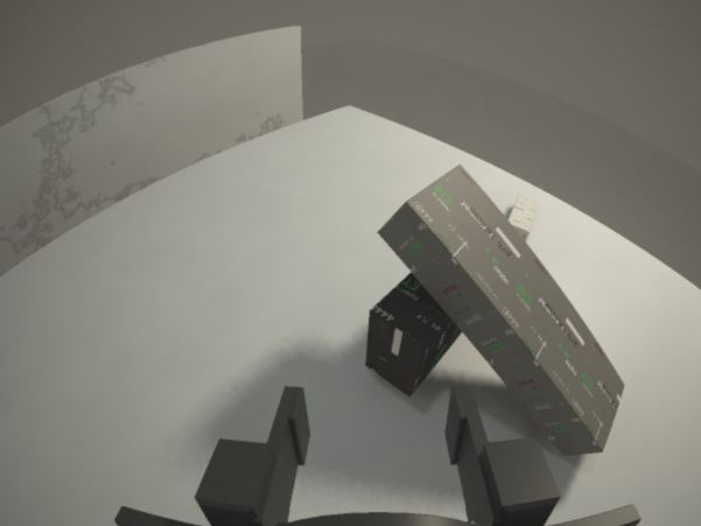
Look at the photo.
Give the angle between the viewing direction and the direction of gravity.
~46°.
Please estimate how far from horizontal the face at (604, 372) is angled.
~29°.
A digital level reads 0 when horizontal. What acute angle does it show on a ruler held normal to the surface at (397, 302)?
~90°.
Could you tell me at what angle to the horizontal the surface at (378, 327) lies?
~90°.
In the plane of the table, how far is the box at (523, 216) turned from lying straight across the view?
~59°.
